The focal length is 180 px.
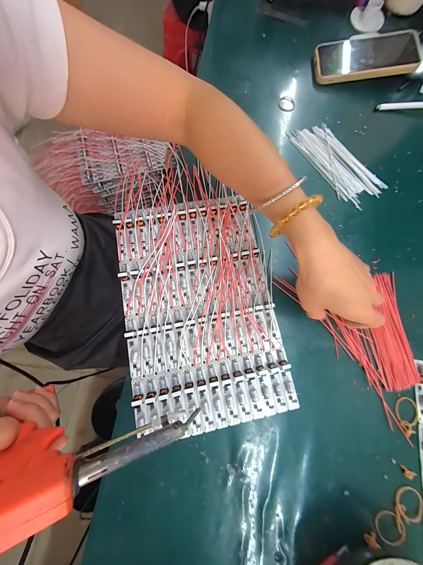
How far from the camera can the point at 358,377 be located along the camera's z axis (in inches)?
9.20

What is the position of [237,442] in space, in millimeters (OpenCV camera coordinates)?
(31, 187, 213)

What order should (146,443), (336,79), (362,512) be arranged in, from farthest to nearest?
1. (336,79)
2. (362,512)
3. (146,443)

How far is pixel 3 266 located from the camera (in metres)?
0.175

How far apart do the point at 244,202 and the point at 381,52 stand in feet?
1.142

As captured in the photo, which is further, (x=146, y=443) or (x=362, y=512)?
(x=362, y=512)

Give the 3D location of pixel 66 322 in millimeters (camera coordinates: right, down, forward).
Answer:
(-249, 68, 312)

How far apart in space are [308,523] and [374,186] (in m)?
0.451

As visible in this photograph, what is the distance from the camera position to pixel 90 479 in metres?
0.132

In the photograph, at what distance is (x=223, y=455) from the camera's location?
212 millimetres

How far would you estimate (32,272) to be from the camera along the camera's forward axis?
0.204 meters

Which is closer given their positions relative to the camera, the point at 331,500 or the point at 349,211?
the point at 331,500

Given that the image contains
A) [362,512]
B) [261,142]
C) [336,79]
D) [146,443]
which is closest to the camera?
[146,443]

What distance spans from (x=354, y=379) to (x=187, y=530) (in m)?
0.255

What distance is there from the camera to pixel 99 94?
176 millimetres

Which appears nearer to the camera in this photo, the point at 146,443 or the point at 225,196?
the point at 146,443

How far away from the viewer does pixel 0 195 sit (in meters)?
0.159

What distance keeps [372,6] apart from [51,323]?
29.92 inches

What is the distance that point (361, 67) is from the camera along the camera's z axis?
0.991 feet

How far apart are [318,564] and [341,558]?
0.086 feet

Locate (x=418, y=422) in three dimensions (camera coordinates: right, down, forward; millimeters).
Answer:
(257, 174, 225)

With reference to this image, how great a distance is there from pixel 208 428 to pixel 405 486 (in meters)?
0.239

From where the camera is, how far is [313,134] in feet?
1.005
